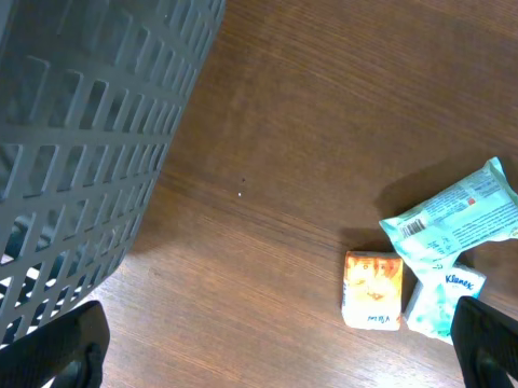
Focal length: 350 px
Operator: Which vertical line of a 3x3 composition grid lies farther from the grey basket at pixel (67,74): left or right?
A: right
B: left
Robot: A
Operator: From the middle of the image, which direction, right or left, should a sideways sweep go so that it meets the orange box at pixel (371,301) on its way to the border?
A: left
B: right
Robot: B
Operator: Stitching this image onto the left end of a panorama, would the grey basket at pixel (67,74) sit nearer the stitch line than the far edge?
A: no
B: yes
Robot: A
Operator: Would the orange box at pixel (371,301) have to move leftward in the picture to reach its centre?
A: yes
B: no
Robot: A
